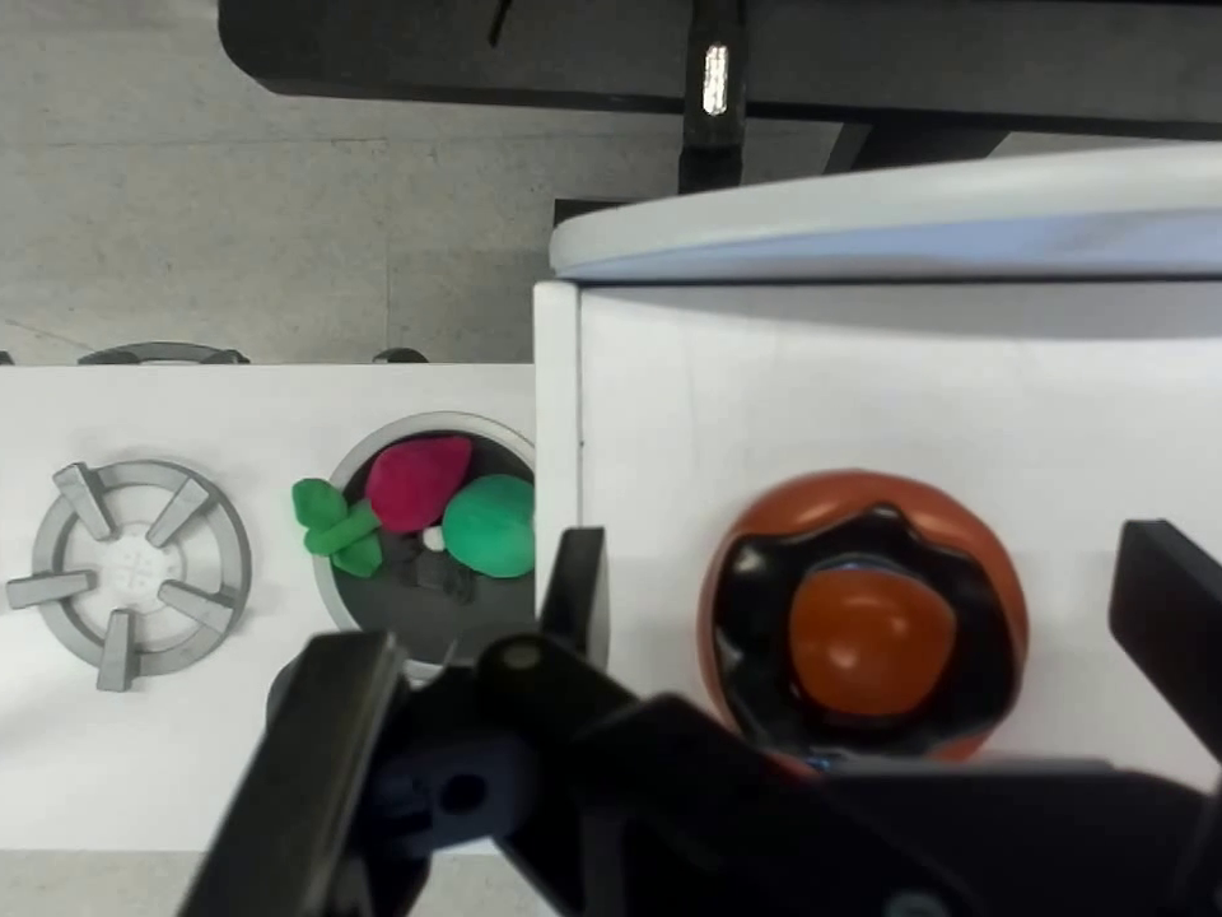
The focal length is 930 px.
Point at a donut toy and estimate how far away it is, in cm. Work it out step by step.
Position in the image: (871, 637)
Opposite edges: (698, 625), (1023, 608)
Size in pixels = √((1023 - 698)² + (625 - 608)²) = 325 px
Actual size ≈ 5.8 cm
Distance from the camera = focal length × actual size / size in pixels = 930 × 5.8 / 325 = 16.6 cm
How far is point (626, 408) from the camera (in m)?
0.190
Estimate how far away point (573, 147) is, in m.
1.020
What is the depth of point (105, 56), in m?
1.033
